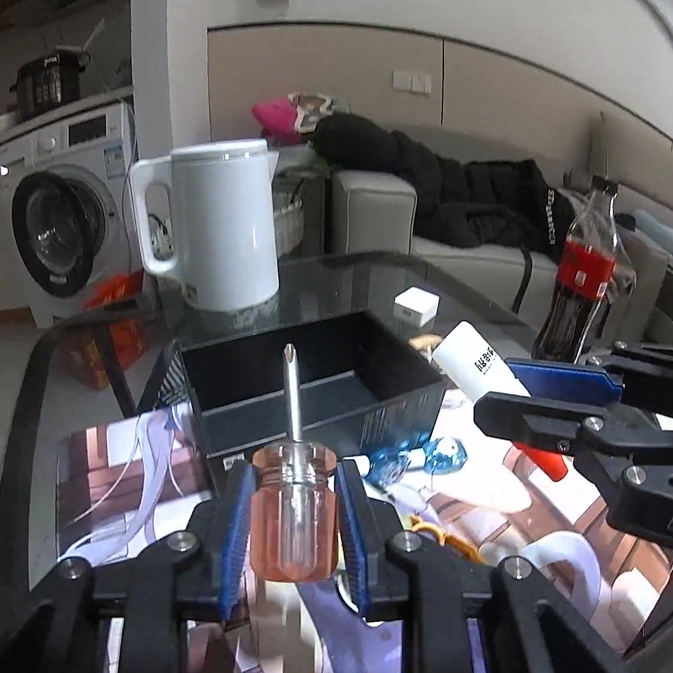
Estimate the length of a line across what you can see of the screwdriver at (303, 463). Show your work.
Physical size ≈ 2.6 cm
Opposite edges: (253, 462), (334, 464)
Size in pixels = √((334 − 253)² + (464 − 462)²) = 81 px
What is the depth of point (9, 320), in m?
1.425
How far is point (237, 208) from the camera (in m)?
0.424
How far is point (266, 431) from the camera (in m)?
0.310
